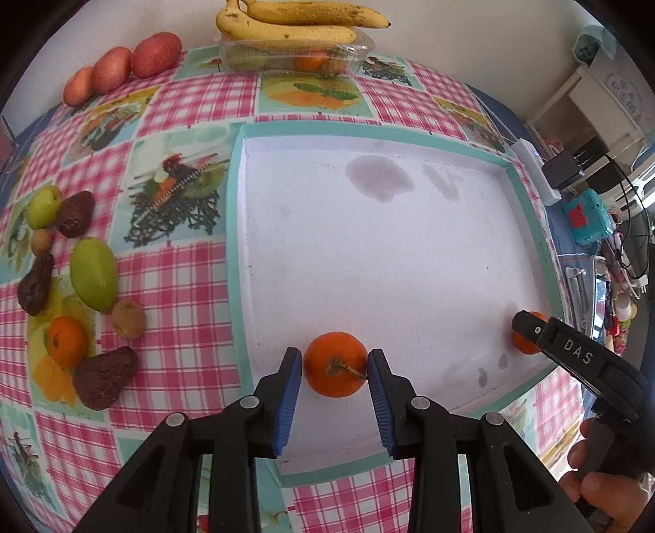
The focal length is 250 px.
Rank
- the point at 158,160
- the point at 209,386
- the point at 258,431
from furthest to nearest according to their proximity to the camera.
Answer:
the point at 158,160, the point at 209,386, the point at 258,431

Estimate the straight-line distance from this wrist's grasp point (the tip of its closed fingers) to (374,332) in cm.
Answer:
4.3

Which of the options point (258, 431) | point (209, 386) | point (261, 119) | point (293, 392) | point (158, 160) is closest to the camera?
point (258, 431)

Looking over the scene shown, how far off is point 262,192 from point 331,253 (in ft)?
0.225

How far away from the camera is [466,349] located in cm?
17.5

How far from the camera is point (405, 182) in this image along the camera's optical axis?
0.200 metres

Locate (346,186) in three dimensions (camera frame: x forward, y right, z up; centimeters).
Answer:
(18.5, 1.1, 8.0)

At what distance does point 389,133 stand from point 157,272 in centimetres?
21.1

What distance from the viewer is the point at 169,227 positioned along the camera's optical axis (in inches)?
5.96

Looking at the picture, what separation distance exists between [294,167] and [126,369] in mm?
187

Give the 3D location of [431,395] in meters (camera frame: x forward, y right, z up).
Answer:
(0.161, 0.072, -0.077)

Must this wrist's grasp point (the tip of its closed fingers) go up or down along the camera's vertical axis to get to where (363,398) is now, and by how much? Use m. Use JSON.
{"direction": "down", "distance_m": 0.035}

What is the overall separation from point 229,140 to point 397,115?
17.9cm

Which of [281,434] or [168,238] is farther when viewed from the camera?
[168,238]

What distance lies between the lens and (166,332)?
0.135 meters

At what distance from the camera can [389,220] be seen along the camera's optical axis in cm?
18.6

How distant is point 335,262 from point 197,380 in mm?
119

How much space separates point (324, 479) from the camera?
109 millimetres

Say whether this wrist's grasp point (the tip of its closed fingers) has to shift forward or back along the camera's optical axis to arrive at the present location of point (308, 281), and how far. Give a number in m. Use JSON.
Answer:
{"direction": "forward", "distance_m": 0.030}

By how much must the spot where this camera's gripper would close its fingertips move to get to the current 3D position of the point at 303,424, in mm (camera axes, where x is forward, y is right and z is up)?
(8, -17, -49)

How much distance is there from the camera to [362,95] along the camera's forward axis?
0.225 meters

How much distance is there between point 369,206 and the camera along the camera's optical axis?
0.607ft

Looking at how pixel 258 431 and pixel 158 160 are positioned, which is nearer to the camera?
pixel 258 431

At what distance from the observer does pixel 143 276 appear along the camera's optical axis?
139 mm

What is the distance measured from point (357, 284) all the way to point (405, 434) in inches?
4.39

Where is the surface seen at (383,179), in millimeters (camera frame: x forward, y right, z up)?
(195, 44, 92)
